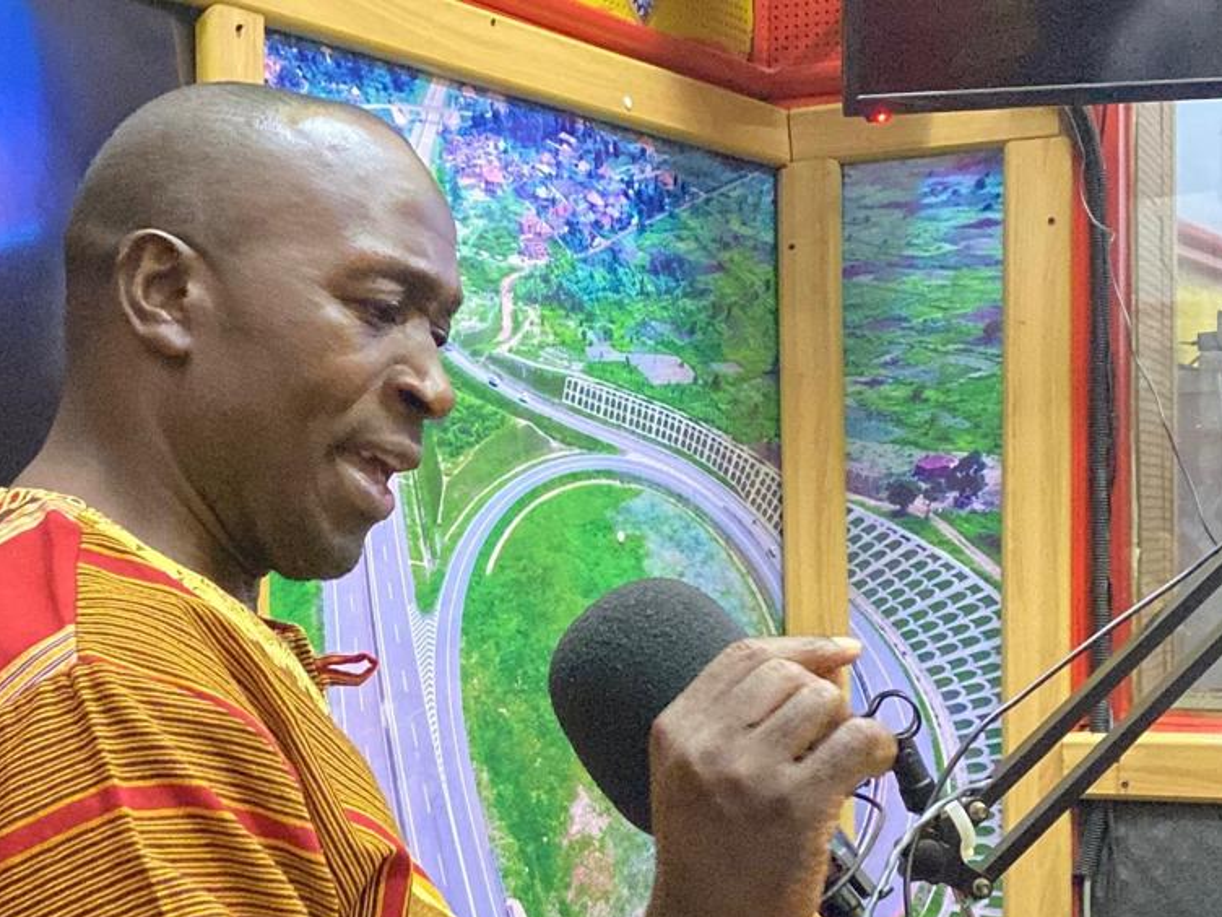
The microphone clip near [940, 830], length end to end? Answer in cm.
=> 8 centimetres
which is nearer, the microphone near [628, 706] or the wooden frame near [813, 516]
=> The microphone
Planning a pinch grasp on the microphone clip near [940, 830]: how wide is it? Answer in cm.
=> 4 centimetres
